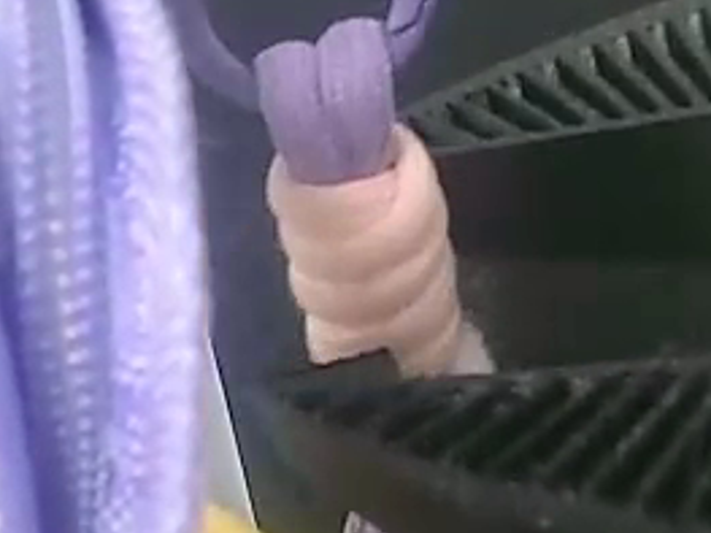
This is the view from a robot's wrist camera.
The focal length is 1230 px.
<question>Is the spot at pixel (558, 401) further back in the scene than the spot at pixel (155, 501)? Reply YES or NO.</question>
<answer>YES.</answer>
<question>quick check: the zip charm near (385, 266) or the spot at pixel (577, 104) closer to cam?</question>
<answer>The zip charm near (385, 266).</answer>
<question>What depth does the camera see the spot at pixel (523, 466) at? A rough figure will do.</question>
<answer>~11 cm.</answer>
